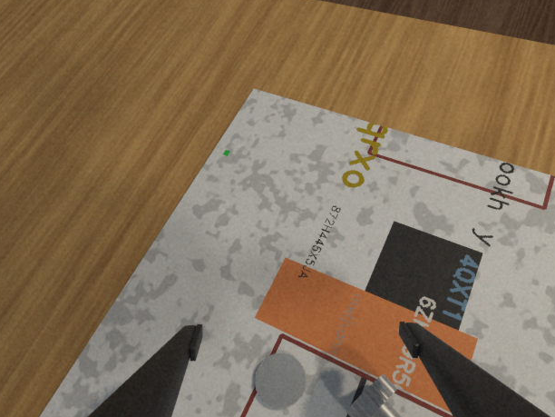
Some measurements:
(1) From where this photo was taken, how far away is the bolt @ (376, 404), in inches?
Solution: 5.8
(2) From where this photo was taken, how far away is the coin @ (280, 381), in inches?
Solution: 6.8
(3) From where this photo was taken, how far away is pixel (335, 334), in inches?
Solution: 7.1
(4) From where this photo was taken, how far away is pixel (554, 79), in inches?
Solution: 8.9
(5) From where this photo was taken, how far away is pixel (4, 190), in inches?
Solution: 9.5
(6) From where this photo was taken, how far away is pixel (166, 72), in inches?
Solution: 10.6
